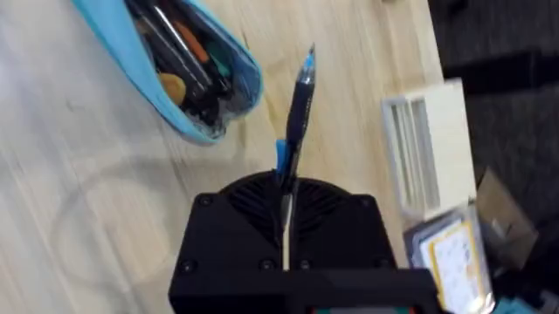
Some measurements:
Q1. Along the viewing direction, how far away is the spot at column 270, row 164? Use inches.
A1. 16.9

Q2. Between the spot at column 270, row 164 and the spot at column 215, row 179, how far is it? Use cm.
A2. 7.5

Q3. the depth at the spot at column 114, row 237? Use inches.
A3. 14.2

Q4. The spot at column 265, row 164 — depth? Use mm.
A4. 426

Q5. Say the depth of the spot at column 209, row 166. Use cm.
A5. 39.7

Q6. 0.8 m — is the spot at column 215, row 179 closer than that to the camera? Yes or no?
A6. yes

